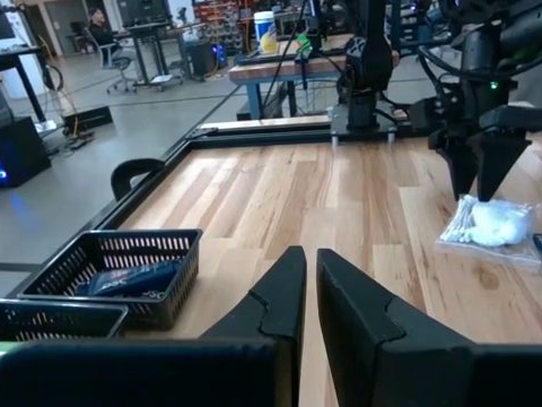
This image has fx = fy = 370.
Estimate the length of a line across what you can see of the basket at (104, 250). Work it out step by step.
True size: about 16.0 cm
Edge pixels: (34, 279), (194, 279)
Apparent size = 194 - 34 = 160 px
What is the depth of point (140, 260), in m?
0.428
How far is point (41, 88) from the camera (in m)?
4.396
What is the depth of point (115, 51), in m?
5.192
